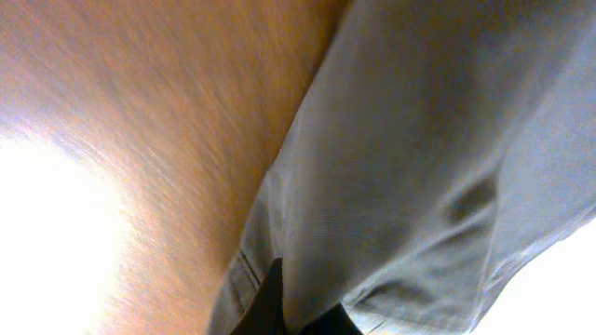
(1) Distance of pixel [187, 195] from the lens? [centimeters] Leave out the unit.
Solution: 11.8
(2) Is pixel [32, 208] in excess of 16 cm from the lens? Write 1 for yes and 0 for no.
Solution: 0
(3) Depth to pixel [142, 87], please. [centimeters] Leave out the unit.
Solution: 8.8
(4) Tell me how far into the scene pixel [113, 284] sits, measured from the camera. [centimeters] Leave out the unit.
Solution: 13.0
